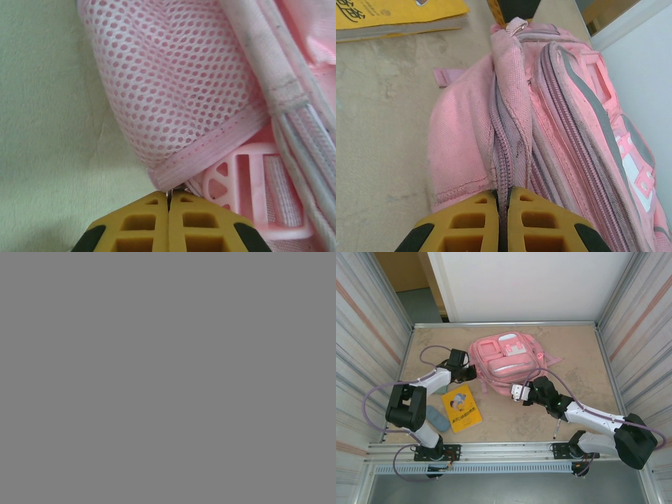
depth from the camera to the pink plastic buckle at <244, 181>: 0.072 m.
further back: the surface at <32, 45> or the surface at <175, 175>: The surface at <32, 45>.
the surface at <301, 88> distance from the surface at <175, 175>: 0.050 m.
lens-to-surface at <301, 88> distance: 0.062 m.
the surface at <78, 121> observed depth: 0.126 m.
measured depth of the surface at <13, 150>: 0.113 m.
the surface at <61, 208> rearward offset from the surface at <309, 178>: 0.058 m.
